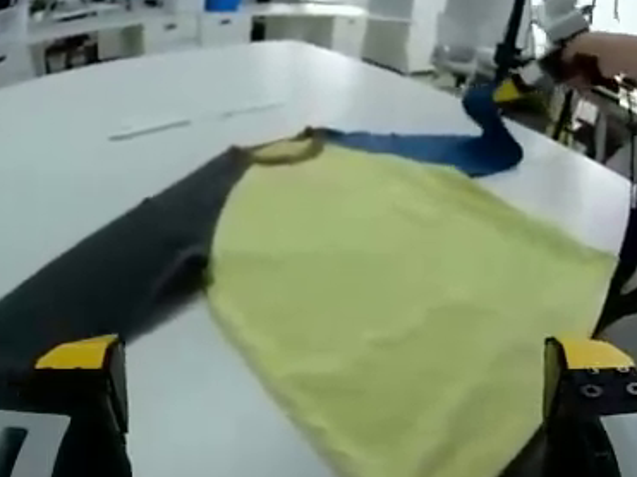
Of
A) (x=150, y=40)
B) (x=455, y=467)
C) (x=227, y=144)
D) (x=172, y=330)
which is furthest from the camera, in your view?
(x=150, y=40)

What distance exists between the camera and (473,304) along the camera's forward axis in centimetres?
27.8

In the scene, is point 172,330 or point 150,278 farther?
point 150,278

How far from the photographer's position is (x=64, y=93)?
650mm

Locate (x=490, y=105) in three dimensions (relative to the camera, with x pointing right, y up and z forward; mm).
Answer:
(248, 186, 458)

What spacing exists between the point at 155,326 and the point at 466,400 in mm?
218

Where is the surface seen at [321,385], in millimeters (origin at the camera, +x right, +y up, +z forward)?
(2, -93, 218)

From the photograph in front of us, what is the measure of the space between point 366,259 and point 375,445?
16.4cm

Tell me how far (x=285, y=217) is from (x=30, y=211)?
30.0 cm

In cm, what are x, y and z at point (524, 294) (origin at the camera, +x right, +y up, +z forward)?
(18.3, -5.5, 28.8)

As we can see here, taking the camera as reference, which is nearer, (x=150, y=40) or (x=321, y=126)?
(x=321, y=126)

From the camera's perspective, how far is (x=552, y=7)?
317mm

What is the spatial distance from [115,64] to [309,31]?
2.528 metres

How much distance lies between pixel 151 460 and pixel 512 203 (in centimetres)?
45.4

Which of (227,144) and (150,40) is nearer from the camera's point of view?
(227,144)

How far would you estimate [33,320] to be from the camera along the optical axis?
8.58 inches

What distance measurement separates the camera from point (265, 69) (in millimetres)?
835

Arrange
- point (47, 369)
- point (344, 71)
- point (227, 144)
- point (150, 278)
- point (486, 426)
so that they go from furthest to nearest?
1. point (344, 71)
2. point (227, 144)
3. point (150, 278)
4. point (486, 426)
5. point (47, 369)

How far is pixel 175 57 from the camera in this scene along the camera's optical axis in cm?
91.6

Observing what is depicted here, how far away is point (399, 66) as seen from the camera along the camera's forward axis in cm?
366.5

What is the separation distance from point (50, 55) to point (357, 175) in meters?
4.835

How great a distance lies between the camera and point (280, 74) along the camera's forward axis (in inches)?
31.19

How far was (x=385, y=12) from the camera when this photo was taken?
12.171 feet
